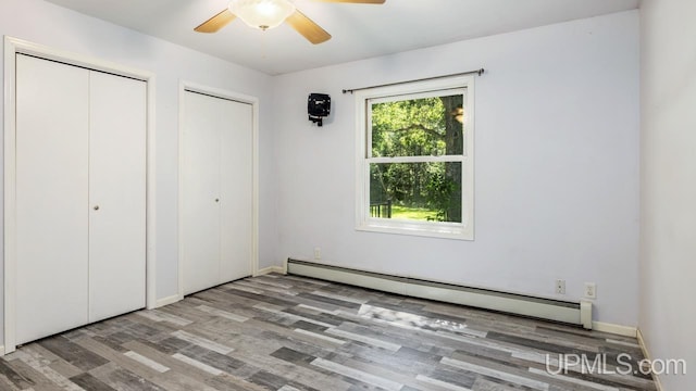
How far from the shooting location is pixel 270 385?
2.22 meters

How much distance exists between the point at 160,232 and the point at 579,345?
144 inches

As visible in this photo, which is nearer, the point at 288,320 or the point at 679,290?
the point at 679,290

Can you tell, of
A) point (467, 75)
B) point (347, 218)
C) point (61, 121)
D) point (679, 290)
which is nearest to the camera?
point (679, 290)

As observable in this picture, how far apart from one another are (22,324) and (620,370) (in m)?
4.07

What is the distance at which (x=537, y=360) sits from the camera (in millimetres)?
2510

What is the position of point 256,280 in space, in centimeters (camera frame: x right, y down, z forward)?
(-109, 102, 448)

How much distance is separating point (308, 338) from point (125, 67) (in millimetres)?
2764

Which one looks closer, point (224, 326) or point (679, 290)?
point (679, 290)

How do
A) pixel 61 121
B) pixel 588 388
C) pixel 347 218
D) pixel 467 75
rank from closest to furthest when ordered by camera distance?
pixel 588 388 < pixel 61 121 < pixel 467 75 < pixel 347 218

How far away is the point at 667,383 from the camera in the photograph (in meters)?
1.95

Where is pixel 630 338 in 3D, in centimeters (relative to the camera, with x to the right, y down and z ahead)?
(216, 109, 288)

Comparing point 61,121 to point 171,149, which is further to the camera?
point 171,149

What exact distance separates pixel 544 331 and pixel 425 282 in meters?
1.12

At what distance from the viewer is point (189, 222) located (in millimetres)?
3926

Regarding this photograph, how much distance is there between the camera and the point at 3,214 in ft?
8.51

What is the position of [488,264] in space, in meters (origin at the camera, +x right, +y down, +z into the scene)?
(1.31, 0.64, 3.49)

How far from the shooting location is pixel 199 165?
158 inches

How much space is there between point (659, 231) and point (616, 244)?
2.91 feet

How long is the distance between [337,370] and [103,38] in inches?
126

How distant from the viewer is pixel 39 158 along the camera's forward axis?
2789 mm

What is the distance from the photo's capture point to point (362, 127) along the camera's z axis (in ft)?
13.8

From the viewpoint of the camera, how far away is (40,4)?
2750 mm
